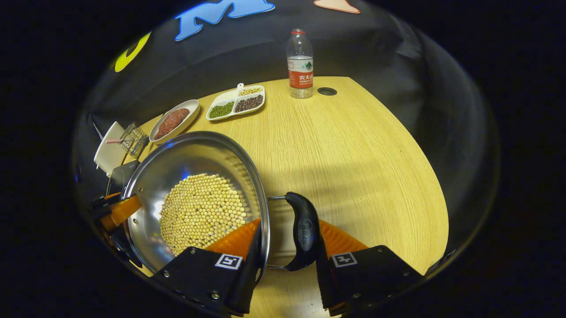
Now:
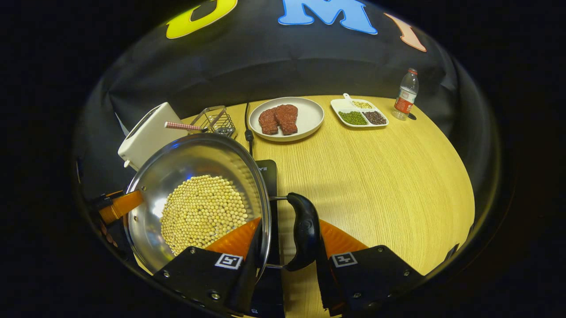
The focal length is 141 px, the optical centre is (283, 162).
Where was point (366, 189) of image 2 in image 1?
[397, 159]
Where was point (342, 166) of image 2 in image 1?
[359, 131]
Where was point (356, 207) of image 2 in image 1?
[391, 183]
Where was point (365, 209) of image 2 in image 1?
[402, 185]
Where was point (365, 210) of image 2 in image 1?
[402, 188]
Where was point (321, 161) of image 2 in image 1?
[331, 125]
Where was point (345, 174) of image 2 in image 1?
[366, 140]
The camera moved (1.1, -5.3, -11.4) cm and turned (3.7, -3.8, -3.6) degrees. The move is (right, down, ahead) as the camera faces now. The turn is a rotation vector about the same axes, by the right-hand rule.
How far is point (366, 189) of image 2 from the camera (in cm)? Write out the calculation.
Same point in image 1: (397, 159)
Lens distortion: too large to triangulate
Depth by eye ≈ 28.3 cm
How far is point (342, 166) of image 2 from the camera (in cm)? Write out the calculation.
Same point in image 1: (359, 131)
Lens distortion: too large to triangulate
Depth by eye ≈ 33.4 cm
